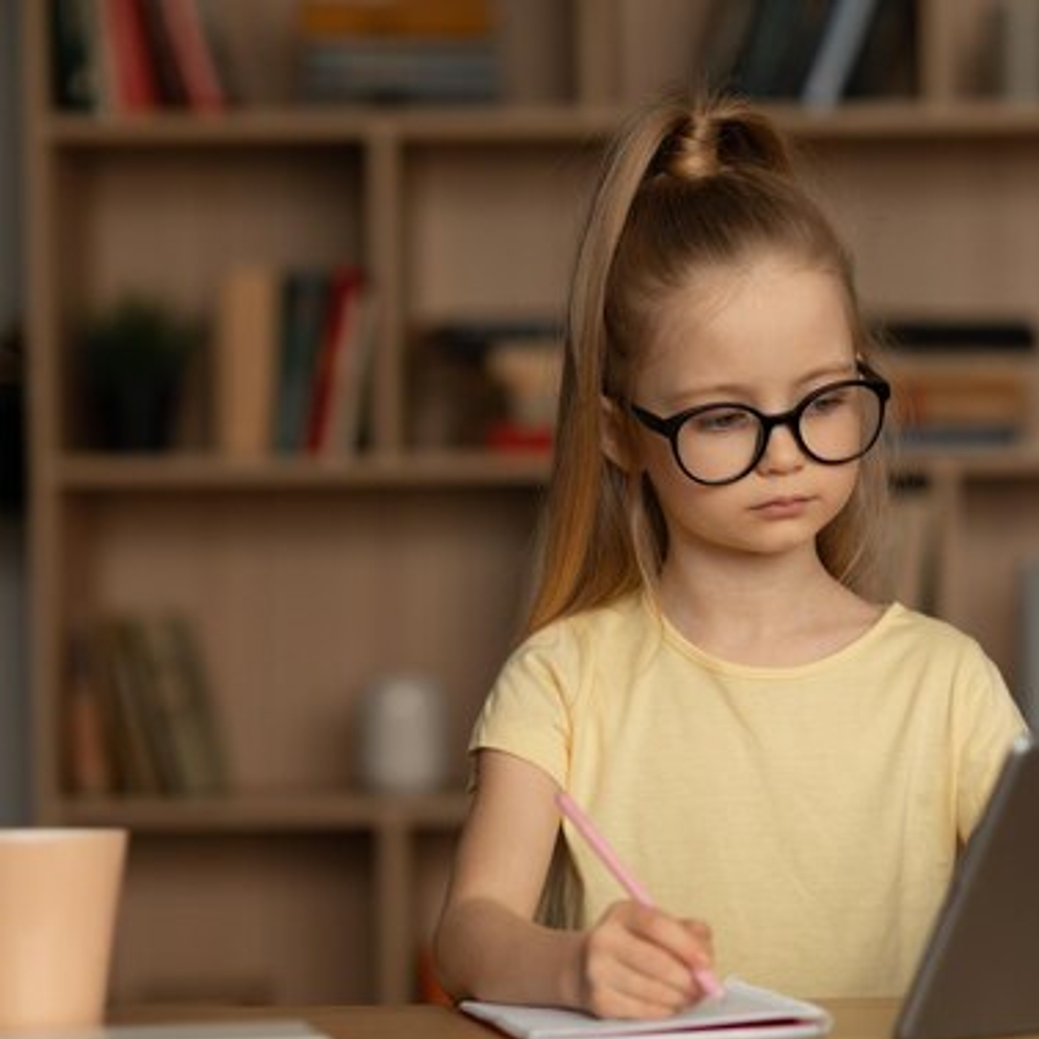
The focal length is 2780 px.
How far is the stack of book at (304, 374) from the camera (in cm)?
384.6
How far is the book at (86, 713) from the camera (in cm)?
383.4
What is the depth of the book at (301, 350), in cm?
384.8
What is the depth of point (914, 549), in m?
3.758
